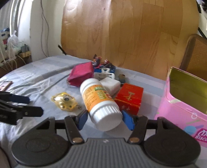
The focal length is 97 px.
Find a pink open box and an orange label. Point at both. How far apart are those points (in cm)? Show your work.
Pink open box: at (181, 103), depth ≈ 11.9 cm
Orange label: at (99, 100), depth ≈ 13.2 cm
Offset in the image plane ≈ 13.0 cm
Depth offset = 13.2 − 11.9 = 1.3 cm
Straight-line distance = √(offset in the image plane² + depth offset²) = √(13.0² + 1.3²) = 13.1 cm
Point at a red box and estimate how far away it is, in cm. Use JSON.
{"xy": [129, 98], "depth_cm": 20.0}
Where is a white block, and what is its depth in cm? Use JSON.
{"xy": [111, 85], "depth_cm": 23.6}
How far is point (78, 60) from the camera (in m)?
0.50
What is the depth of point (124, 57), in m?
0.44
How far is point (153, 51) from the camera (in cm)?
36.7
